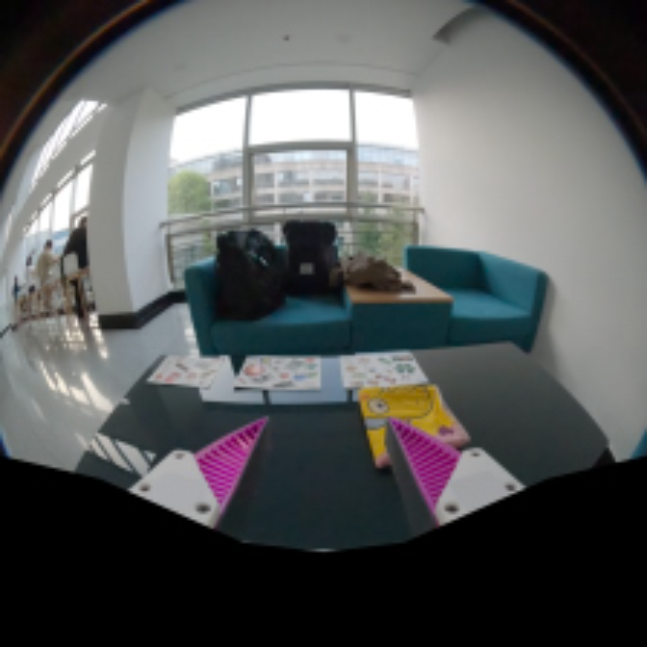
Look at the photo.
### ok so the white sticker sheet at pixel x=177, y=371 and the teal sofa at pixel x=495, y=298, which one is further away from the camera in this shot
the teal sofa

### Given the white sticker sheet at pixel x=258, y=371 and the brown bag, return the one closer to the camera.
the white sticker sheet

